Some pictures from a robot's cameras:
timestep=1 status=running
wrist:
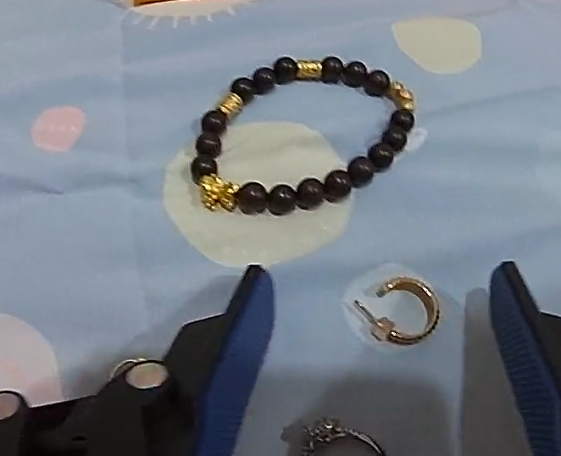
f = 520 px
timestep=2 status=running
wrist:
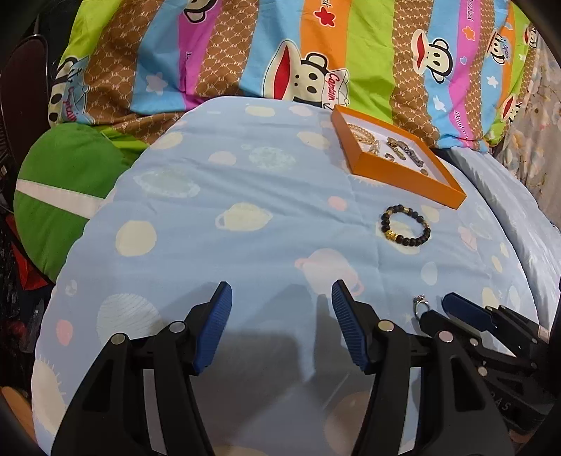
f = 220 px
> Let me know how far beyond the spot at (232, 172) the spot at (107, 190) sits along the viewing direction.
3.4 inches
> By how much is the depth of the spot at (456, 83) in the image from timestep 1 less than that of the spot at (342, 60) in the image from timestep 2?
9.3 inches
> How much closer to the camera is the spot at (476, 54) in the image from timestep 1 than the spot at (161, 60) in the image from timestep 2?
5.7 inches
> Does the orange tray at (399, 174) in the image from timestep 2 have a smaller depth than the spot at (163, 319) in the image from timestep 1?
No
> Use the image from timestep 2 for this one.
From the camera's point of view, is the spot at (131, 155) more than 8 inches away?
Yes
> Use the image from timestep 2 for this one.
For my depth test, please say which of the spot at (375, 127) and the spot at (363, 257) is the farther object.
The spot at (375, 127)
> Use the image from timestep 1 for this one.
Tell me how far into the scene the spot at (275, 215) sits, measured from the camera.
5.7 inches
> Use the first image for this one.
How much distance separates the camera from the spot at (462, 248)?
5.5 inches
